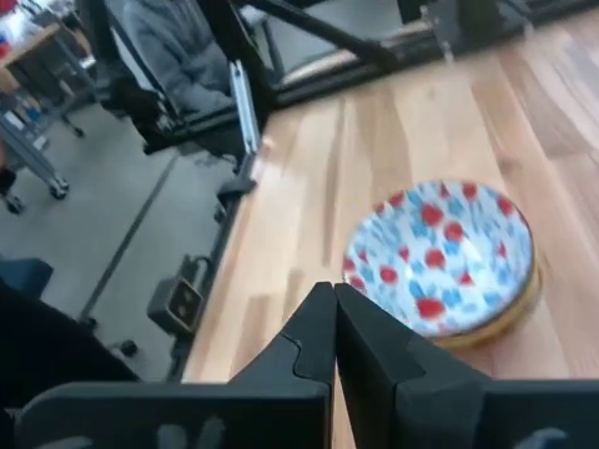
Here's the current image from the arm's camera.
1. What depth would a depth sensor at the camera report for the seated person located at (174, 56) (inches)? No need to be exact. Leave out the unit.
45
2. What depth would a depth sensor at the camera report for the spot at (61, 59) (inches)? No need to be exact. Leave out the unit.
137
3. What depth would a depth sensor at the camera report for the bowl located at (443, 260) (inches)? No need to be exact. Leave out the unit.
12
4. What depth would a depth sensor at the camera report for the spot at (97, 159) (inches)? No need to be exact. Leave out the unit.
139
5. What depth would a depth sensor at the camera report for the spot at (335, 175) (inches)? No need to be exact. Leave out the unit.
21
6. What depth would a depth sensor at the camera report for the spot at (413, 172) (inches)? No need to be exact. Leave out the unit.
18
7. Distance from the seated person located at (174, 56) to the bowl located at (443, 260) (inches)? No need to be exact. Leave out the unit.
43
